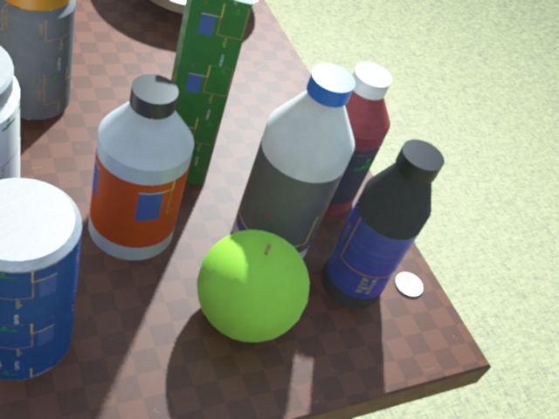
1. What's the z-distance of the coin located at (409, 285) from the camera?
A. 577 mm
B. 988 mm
A
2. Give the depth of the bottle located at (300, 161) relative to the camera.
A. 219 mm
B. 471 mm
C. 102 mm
B
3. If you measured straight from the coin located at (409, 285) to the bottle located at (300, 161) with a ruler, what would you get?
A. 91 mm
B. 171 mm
B
